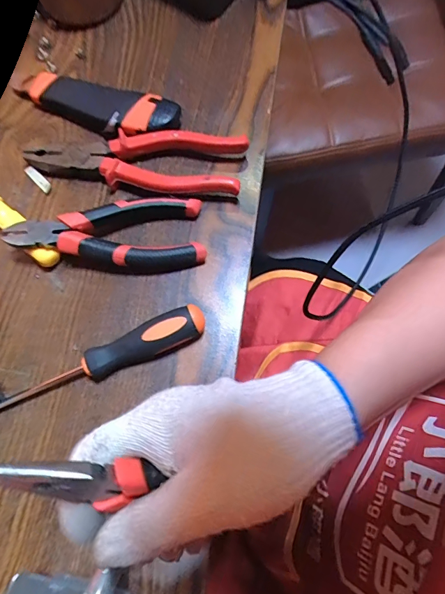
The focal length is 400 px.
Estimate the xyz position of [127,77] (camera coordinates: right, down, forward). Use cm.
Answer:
(-9.3, -21.5, 39.3)

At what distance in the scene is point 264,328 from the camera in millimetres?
582

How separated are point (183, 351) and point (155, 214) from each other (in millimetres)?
118

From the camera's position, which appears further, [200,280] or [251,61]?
[251,61]

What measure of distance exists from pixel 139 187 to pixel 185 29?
190 mm

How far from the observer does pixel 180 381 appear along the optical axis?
310 mm

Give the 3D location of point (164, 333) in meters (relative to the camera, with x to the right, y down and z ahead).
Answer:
(-0.043, 0.027, 0.295)

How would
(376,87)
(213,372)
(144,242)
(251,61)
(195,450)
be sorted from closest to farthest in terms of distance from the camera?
(195,450)
(213,372)
(144,242)
(251,61)
(376,87)

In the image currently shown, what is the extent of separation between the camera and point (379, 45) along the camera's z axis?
1.359 ft

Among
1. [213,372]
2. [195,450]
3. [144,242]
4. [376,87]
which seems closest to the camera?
[195,450]

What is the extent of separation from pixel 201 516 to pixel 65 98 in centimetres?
36.0

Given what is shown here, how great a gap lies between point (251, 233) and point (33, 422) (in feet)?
0.75

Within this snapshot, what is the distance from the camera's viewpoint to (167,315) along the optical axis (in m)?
0.30

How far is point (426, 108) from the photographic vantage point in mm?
750

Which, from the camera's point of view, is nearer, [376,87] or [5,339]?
[5,339]

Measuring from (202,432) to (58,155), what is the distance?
282 mm

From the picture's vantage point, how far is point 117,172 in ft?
1.11

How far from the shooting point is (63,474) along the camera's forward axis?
0.19m

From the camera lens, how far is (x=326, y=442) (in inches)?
7.84

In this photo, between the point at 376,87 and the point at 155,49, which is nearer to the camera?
the point at 155,49

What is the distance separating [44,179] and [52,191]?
0.01m

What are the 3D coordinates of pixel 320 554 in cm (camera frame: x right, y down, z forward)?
(8.7, 22.8, 35.4)

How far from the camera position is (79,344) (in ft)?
1.05
